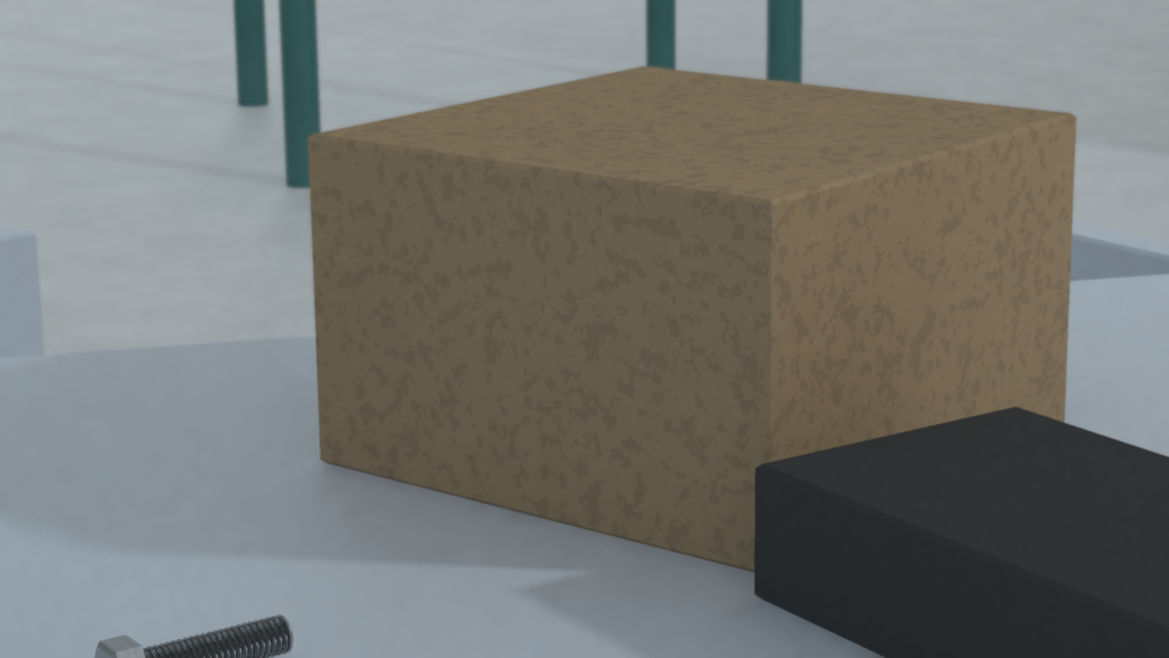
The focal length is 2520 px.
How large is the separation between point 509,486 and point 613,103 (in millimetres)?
84

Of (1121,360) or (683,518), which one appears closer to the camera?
(683,518)

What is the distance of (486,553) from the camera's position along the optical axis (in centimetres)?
42.1

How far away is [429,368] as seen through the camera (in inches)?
17.59

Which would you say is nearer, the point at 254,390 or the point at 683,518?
the point at 683,518

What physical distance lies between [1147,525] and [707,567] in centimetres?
8.0

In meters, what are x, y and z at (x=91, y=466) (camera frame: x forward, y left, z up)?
(0.470, 0.092, -0.026)

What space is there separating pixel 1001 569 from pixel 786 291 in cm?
6.9

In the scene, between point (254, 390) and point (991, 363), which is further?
point (254, 390)

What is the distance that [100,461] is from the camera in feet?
1.550

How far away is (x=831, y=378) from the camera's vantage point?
414 mm

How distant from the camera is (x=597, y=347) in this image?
42.1cm

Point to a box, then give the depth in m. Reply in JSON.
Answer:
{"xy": [679, 290], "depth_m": 0.408}

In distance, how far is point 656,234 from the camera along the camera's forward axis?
408 mm

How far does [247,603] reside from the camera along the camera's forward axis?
0.400 meters

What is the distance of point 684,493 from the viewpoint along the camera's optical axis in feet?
1.364

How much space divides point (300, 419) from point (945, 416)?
0.429 ft

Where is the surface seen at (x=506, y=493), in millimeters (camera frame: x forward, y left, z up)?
(441, 14, -29)
